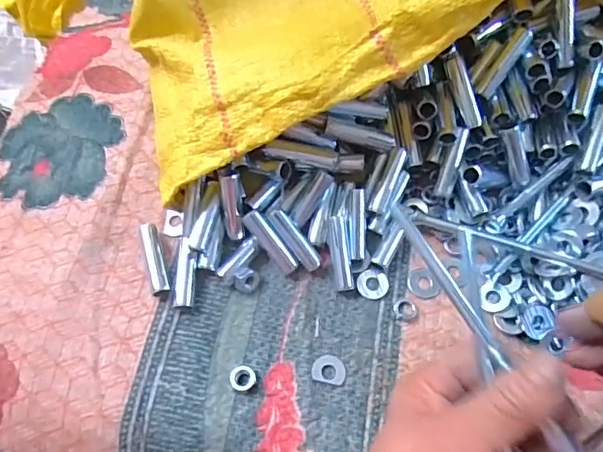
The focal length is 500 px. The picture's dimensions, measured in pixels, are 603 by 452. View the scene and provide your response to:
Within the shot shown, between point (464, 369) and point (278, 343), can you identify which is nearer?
point (464, 369)

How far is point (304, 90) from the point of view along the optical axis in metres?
0.24

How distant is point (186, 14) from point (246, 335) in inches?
7.79

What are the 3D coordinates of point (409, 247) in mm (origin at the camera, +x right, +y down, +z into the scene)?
(67, 13, 310)

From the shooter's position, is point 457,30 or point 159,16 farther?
point 159,16

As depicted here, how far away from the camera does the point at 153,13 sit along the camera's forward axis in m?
0.30

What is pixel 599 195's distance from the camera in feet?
0.98

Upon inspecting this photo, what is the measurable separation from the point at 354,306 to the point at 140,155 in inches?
6.59

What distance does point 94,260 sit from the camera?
294 millimetres

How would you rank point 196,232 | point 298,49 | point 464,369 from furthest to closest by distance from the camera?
point 196,232, point 298,49, point 464,369

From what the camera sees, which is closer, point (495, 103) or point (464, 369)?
point (464, 369)

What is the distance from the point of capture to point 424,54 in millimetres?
247

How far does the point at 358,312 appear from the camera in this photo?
29.2 centimetres

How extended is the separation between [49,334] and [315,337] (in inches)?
5.80

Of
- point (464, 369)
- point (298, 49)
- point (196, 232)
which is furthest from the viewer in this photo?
point (196, 232)

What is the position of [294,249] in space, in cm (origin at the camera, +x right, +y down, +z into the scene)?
(-0.4, 1.4, 29.5)

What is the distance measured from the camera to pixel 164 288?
0.29m

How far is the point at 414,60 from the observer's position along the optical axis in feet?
0.81

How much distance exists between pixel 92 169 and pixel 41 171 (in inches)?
1.45

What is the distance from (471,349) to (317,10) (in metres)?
0.20

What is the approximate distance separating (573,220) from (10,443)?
0.34 metres

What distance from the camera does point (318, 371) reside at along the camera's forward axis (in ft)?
0.91

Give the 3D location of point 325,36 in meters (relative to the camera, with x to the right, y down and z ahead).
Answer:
(0.013, -0.101, 0.268)
